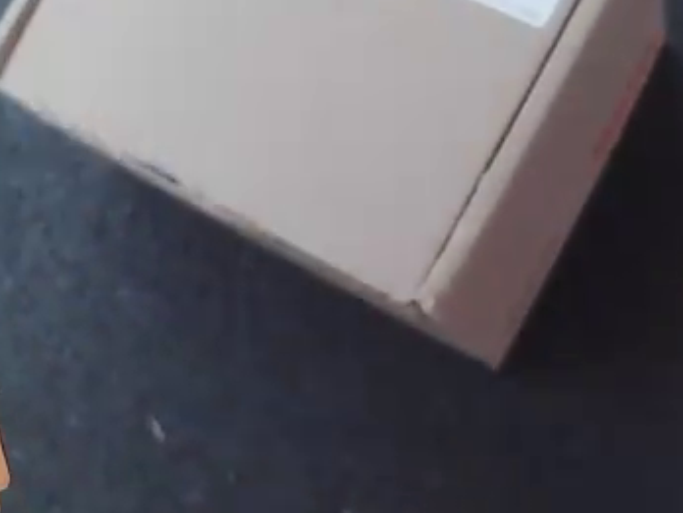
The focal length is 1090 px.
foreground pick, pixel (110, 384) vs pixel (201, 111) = Pixel (201, 111).
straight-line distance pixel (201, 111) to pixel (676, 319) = 15.8 cm.
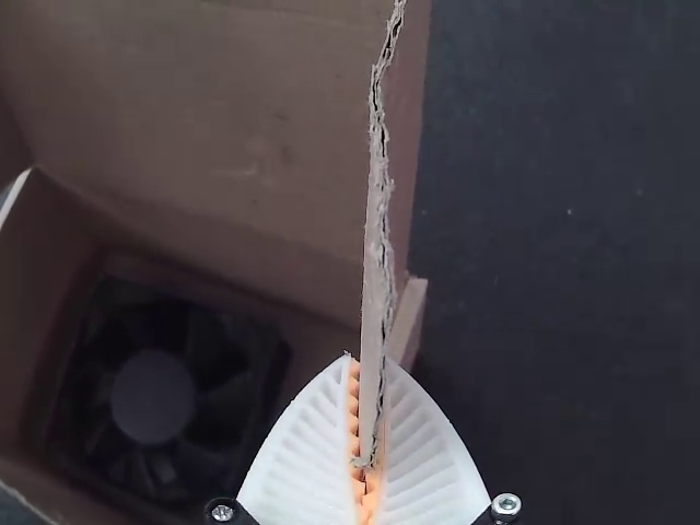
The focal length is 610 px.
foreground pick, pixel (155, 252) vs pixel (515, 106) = Pixel (155, 252).
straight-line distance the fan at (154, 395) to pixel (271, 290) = 7.1 cm.
